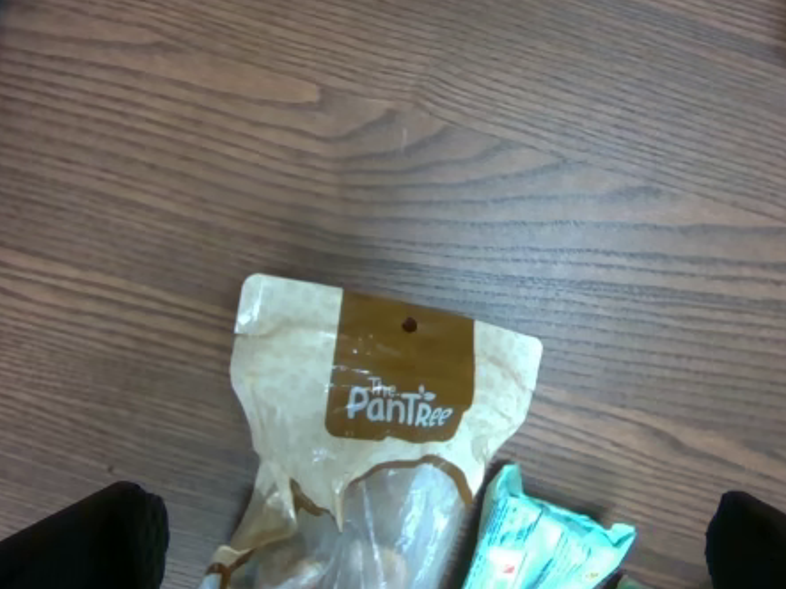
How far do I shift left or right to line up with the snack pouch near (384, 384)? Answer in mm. left 20 mm
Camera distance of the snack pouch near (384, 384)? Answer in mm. 252 mm
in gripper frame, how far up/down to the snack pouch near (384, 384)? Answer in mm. down 66 mm
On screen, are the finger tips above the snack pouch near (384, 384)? no
